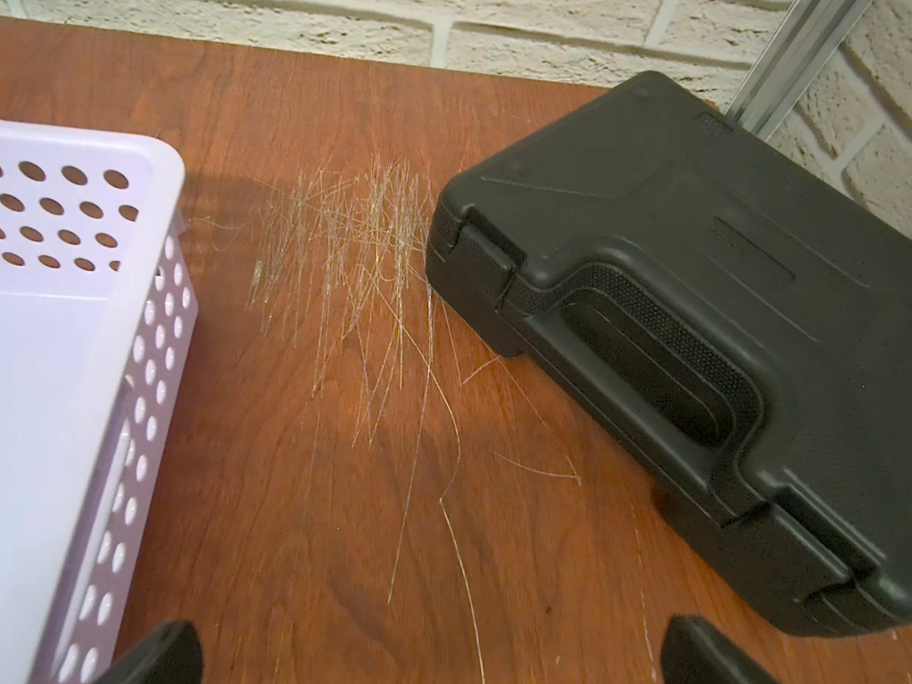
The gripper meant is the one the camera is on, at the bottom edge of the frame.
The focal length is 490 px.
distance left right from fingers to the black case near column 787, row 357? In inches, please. 5.4 inches to the right
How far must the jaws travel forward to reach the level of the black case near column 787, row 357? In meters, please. 0.113 meters
